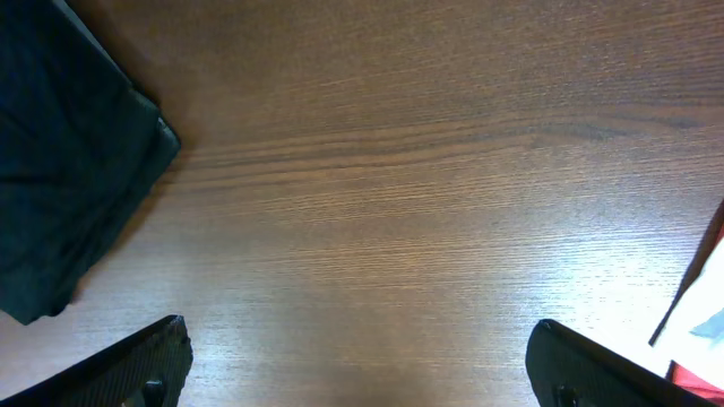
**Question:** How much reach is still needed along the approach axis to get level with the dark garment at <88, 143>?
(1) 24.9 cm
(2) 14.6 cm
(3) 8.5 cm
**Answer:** 1

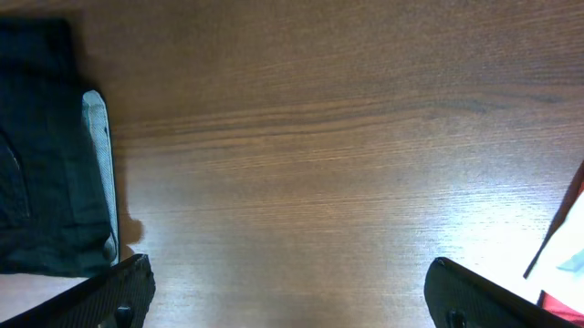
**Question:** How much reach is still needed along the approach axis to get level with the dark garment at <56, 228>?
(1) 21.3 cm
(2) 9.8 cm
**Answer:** 1

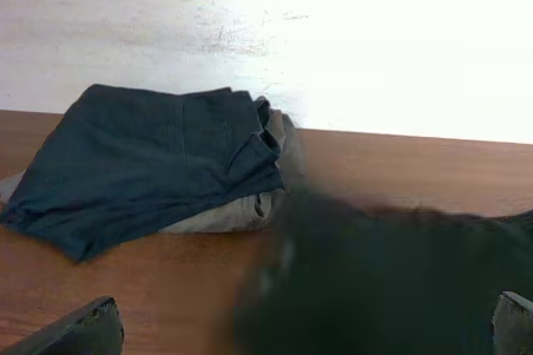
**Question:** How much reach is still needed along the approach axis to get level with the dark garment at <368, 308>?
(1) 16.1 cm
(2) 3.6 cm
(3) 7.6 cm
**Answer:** 1

